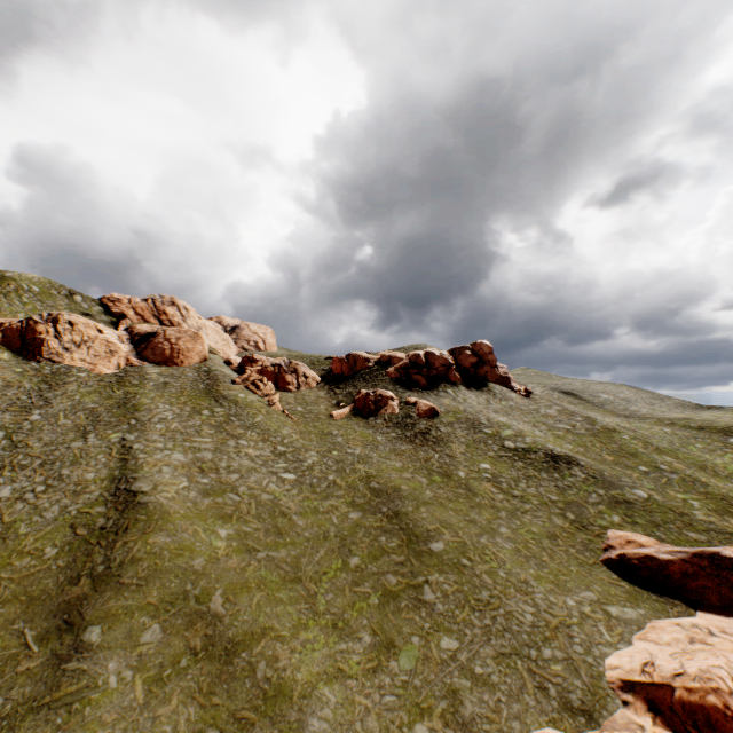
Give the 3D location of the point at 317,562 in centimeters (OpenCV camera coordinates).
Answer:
(-337, 1360, 2538)

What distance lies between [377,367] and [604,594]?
1676 inches

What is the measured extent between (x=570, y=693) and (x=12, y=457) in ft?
137

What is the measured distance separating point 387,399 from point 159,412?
2780 cm

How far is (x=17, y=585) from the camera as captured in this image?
20.6 m

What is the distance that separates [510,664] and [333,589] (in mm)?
10629

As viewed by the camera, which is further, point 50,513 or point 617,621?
point 50,513

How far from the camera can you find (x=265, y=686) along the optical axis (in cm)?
1747

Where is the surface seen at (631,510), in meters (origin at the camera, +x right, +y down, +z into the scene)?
(24.39, 13.22, 33.72)

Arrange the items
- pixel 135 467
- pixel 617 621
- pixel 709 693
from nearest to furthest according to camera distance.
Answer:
pixel 709 693 < pixel 617 621 < pixel 135 467

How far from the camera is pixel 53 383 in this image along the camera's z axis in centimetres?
4103

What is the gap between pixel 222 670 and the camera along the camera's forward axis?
1789 centimetres

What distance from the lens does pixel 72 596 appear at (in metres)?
20.2

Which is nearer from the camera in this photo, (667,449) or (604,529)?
(604,529)

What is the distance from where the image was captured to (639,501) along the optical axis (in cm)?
3478

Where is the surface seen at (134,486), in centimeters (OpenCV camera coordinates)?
(-1795, 926, 2836)

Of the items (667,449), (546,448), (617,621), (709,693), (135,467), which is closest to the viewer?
(709,693)

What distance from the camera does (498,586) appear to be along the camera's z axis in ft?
78.5

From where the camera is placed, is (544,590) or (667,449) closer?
(544,590)

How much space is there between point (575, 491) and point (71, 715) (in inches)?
1537

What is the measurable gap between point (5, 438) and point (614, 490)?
5634cm

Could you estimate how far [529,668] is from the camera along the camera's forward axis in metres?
19.2

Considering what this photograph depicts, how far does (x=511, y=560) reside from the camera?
87.0ft
